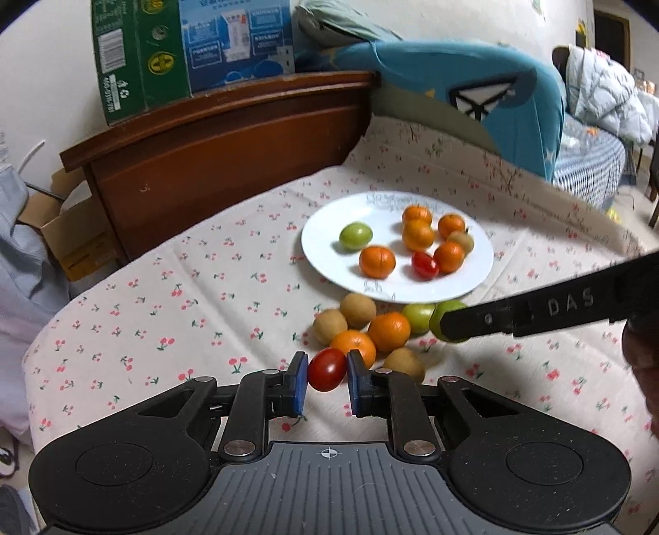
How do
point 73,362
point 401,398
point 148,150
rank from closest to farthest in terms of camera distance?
point 401,398 → point 73,362 → point 148,150

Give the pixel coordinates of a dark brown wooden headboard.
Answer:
(231,136)

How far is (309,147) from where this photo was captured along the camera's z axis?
45.6cm

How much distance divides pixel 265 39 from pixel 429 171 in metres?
0.433

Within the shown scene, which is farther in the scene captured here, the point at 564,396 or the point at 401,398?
the point at 564,396

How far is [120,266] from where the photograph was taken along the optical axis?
488mm

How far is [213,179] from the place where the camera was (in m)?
0.396

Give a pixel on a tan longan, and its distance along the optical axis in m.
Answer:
[462,240], 0.286 m

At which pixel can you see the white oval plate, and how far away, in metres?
[325,231], 0.334 metres

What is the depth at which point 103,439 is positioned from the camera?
51 mm

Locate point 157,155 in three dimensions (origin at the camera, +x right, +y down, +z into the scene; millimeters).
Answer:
(-223, -166, 327)

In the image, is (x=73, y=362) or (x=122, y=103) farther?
(x=122, y=103)

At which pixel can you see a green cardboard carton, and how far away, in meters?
[136, 58], 0.231 meters

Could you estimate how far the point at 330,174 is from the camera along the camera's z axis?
18.33 inches

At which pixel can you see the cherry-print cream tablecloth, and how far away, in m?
(165, 313), 0.261 m

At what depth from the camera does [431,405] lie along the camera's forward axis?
9.2cm

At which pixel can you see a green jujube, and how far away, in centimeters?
(418, 318), 22.6 centimeters

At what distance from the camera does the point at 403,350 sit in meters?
0.202

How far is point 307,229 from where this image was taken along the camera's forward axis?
33.1 centimetres

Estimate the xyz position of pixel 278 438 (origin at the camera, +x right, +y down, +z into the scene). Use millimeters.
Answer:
(-34, 99, 177)

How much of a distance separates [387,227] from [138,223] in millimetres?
332

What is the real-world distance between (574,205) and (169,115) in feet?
1.709

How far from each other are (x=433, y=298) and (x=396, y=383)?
0.162 metres
